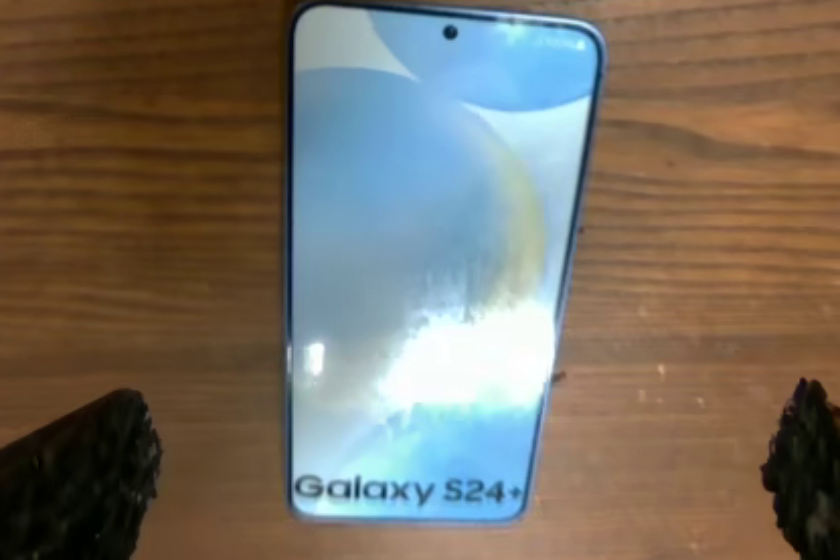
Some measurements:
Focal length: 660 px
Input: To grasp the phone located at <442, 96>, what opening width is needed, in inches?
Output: Roughly 2.9 inches
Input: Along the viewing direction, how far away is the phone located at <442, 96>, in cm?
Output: Roughly 15.4 centimeters
